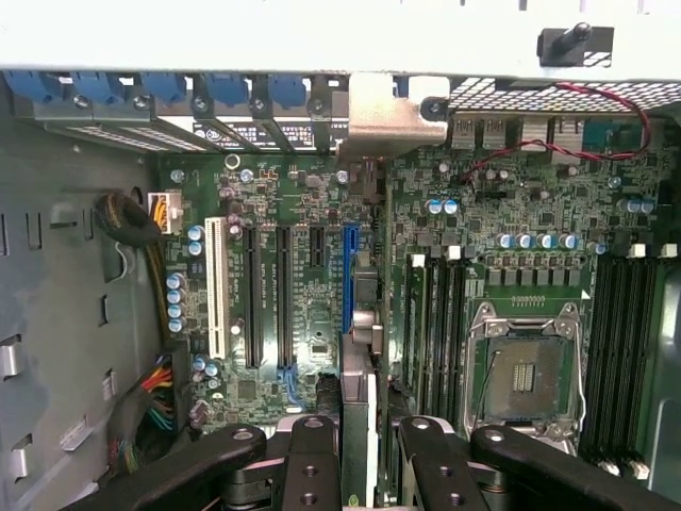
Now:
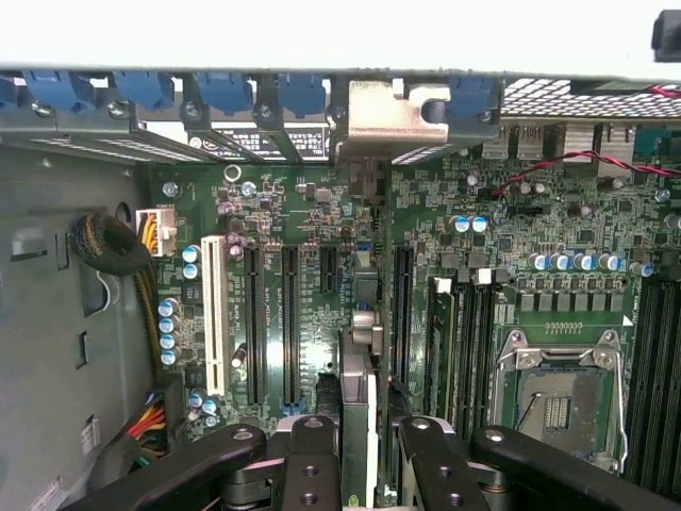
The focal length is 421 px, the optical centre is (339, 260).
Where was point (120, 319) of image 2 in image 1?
[134, 288]
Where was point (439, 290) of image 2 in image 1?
[415, 264]
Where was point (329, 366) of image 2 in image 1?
[318, 335]
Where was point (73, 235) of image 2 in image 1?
[97, 211]
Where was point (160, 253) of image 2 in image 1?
[168, 231]
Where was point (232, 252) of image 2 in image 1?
[232, 232]
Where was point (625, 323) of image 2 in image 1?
[583, 296]
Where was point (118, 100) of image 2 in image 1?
[142, 95]
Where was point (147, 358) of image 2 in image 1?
[156, 324]
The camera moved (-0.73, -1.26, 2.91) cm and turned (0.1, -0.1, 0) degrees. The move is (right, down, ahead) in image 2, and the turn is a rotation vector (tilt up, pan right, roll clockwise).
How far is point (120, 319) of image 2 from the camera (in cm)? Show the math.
Same point in image 1: (134, 288)
Lens distortion: small
With the camera's turn undone = (134, 288) rotated by (-0.1, 0.1, 0) degrees = (135, 289)
Parallax in y = 289 − 319 = -30 px
Pixels from centre = 289 − 260 = 29 px
Depth = (focal length × move down − pixels from centre × move ahead) ÷ parallax = (421 × (-1.26) − 29 × 2.91) ÷ (-30) = (-530.46 − 84.39) ÷ (-30) = -614.85 ÷ (-30) = 20.5 cm
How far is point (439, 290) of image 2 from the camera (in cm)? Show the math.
Same point in image 1: (415, 264)
Lens distortion: small
With the camera's turn undone = (415, 264) rotated by (-0.1, 0.1, 0) degrees = (416, 265)
Parallax in y = 265 − 290 = -25 px
Pixels from centre = 265 − 260 = 5 px
Depth = (focal length × move down − pixels from centre × move ahead) ÷ parallax = (421 × (-1.26) − 5 × 2.91) ÷ (-25) = (-530.46 − 14.55) ÷ (-25) = -545.01 ÷ (-25) = 21.8 cm
